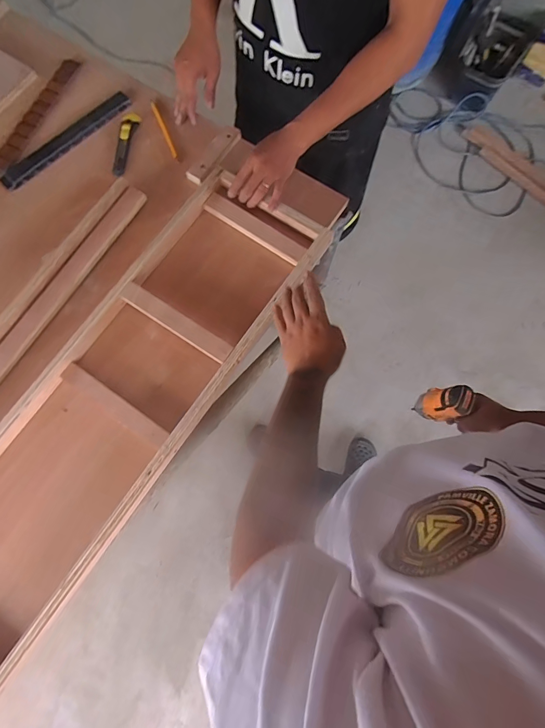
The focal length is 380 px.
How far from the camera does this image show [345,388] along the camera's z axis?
154.3 cm

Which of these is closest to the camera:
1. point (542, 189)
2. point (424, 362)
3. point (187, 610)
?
point (187, 610)

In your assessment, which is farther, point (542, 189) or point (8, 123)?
point (542, 189)

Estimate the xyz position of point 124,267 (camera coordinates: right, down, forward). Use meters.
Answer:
(-0.282, -0.183, 0.720)

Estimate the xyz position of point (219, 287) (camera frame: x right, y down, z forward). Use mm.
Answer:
(-103, -147, 727)

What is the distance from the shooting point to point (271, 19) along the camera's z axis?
2.103 feet

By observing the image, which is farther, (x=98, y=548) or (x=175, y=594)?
(x=175, y=594)

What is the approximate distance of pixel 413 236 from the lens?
1673mm

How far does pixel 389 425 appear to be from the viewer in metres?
1.529

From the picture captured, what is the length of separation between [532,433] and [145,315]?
585mm

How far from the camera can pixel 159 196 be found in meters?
0.752

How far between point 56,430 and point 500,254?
1.853m

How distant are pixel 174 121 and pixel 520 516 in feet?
2.906

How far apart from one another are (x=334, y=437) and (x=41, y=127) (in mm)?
1316

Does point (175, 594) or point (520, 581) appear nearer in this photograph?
point (520, 581)

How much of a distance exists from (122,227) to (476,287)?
1532mm

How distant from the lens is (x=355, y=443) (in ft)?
4.698

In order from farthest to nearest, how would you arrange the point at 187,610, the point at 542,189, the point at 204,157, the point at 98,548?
the point at 542,189 → the point at 187,610 → the point at 204,157 → the point at 98,548

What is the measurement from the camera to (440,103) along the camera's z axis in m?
1.834

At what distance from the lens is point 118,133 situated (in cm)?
76.7

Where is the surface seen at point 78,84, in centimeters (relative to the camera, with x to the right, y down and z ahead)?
(-41.8, -60.1, 81.1)

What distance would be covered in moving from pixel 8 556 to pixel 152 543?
0.891 meters

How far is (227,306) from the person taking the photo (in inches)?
28.39
